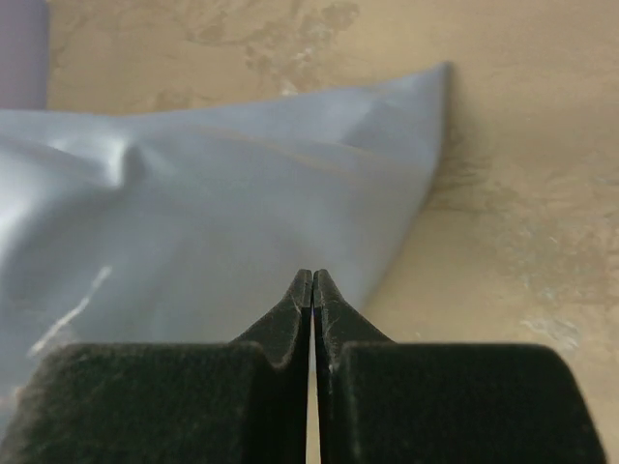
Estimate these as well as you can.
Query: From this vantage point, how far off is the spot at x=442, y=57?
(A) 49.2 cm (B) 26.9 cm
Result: (B) 26.9 cm
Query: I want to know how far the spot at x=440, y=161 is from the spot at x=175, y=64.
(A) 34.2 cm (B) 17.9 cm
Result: (A) 34.2 cm
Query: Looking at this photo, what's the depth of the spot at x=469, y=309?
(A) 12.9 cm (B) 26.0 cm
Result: (B) 26.0 cm
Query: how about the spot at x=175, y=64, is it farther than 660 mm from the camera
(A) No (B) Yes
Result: (A) No
